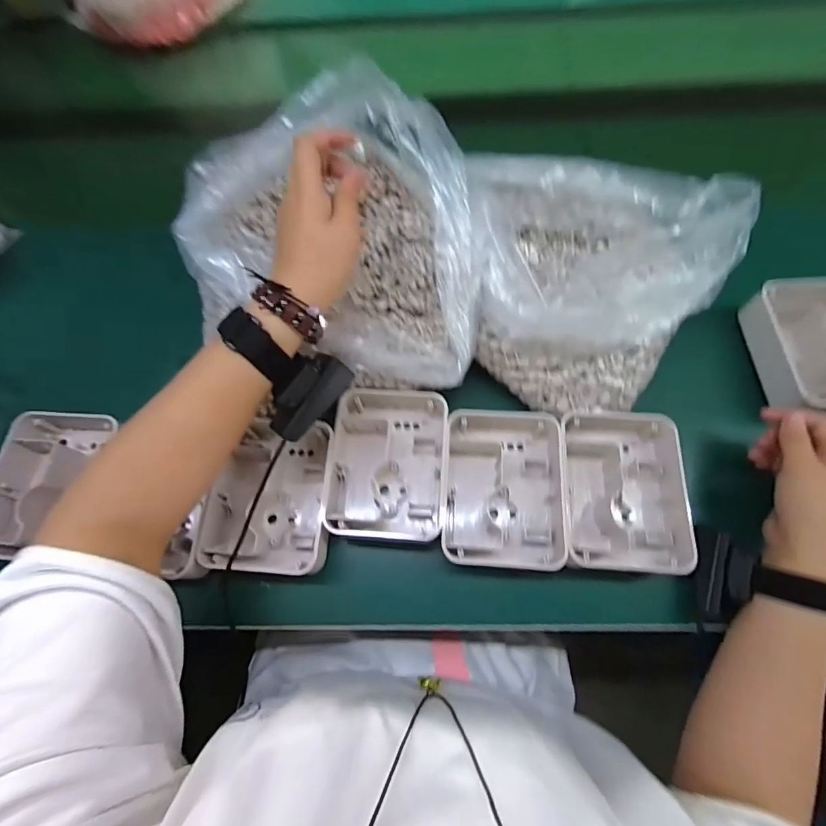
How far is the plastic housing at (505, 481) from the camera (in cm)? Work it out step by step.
Edge pixels: (504, 411), (504, 568)
Real size ≈ 13.7 cm
Size in the image = 568 − 411 = 157 px
Focal length ≈ 430 px
Depth = focal length × real size / size in the image = 430 × 13.7 / 157 = 37.5 cm
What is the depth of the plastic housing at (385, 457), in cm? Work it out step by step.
Edge pixels: (385, 390), (385, 541)
Real size ≈ 13.5 cm
Size in the image = 541 − 390 = 151 px
Depth = focal length × real size / size in the image = 430 × 13.5 / 151 = 38.4 cm
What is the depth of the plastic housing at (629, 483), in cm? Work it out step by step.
Edge pixels: (630, 412), (629, 572)
Real size ≈ 14.0 cm
Size in the image = √((630 − 629)² + (572 − 412)²) = 160 px
Depth = focal length × real size / size in the image = 430 × 14.0 / 160 = 37.6 cm
